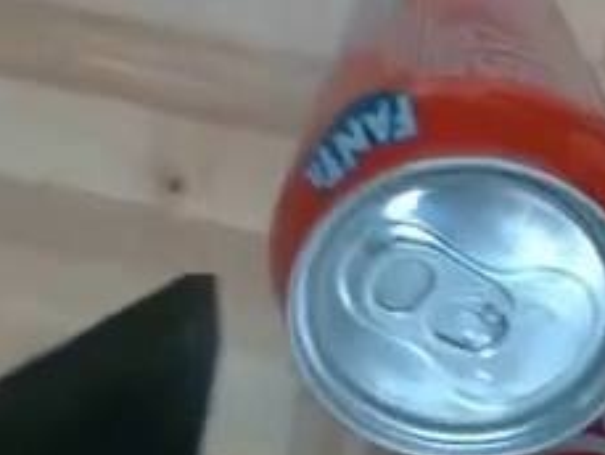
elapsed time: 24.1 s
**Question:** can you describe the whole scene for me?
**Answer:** a red-orange fanta can fills much of the right side, with its shiny silver top facing the camera. behind it is a pale wooden surface with soft grain, and a black angular shape, probably part of the gripper, pokes in from the lower left. the image is a bit blurry overall.

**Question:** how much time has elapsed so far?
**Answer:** 24.1 seconds have elapsed.

**Question:** Along the viewing direction, how far away is the spot at pixel (503,9) in cm?
**Answer:** 16.6

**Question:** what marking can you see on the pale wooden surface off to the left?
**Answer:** there's a small dark brown knot in the wood.

**Question:** How far does the camera sit from the orange Fanta can at (471,273) in cm?
**Answer:** 12.3

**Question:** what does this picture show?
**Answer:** it's a close-up of a fanta can seen from its metal top end, with light wood behind it and a dark pointed shape at the lower left.

**Question:** Let me know the depth of the spot at pixel (587,451). Measure in cm.
**Answer:** 19.2

